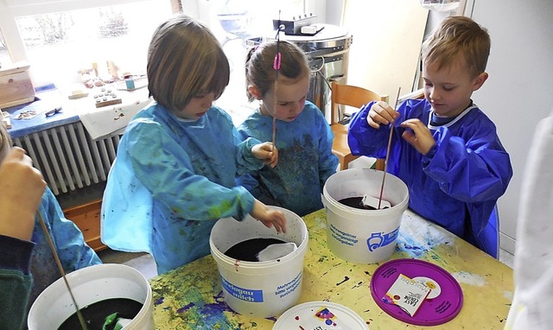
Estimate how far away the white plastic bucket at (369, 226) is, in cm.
89.9
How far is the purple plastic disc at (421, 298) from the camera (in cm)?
83.1
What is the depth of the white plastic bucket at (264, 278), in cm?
75.7
